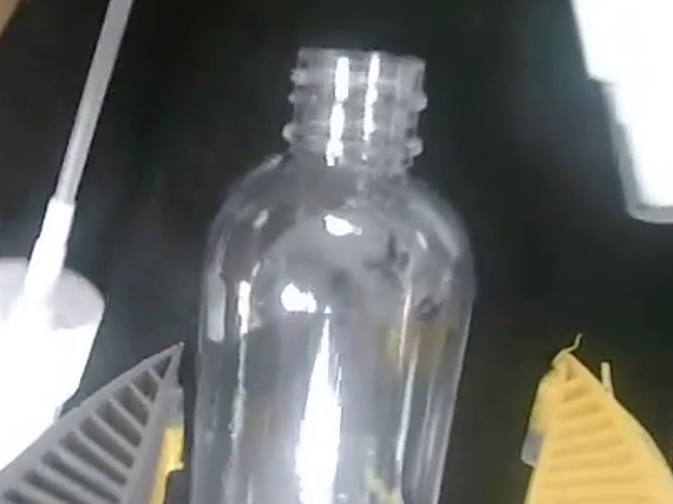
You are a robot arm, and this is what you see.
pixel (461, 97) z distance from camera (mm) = 141
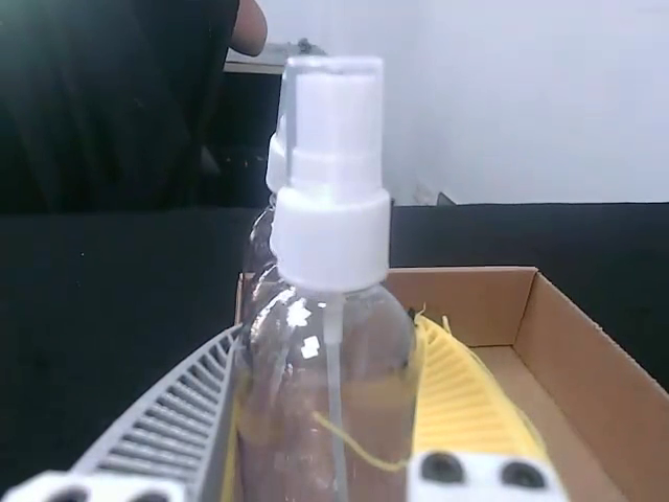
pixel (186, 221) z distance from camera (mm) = 396
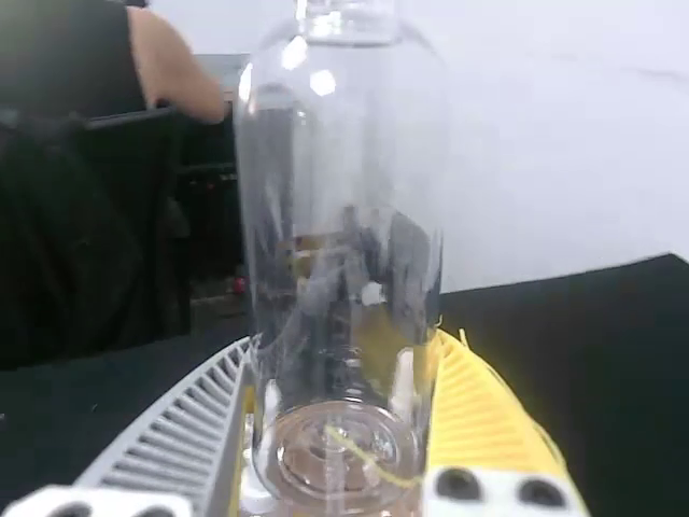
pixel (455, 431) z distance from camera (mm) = 94
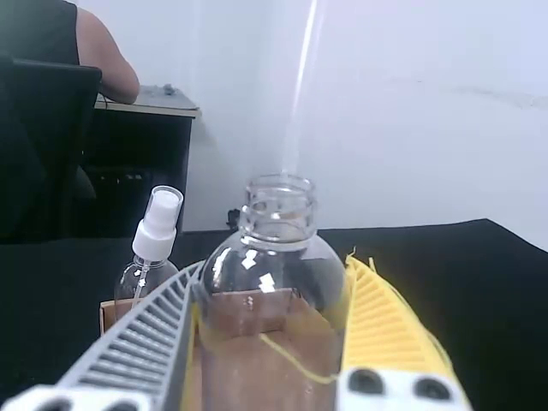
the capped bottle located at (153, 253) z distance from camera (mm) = 228
